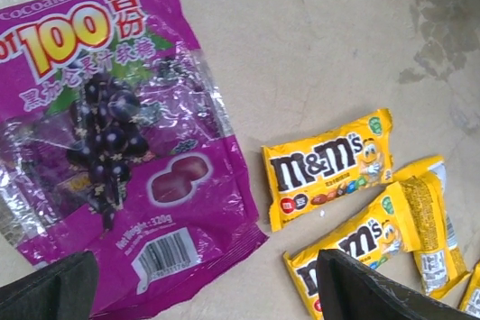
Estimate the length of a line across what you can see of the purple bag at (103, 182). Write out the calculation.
Real size ≈ 17.1 cm
Opposite edges: (35, 1), (153, 314)
Apparent size = sqrt((153 - 35)^2 + (314 - 1)^2) = 335 px
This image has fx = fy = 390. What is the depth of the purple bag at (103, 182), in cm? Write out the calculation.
Distance = focal length * real size / apparent size = 390 * 17.1 / 335 = 19.9 cm
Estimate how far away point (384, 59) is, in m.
0.335
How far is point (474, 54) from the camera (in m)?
0.381
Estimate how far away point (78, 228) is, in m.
0.181
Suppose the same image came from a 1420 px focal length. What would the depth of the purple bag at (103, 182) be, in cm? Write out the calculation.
Distance = focal length * real size / apparent size = 1420 * 17.1 / 335 = 72.5 cm
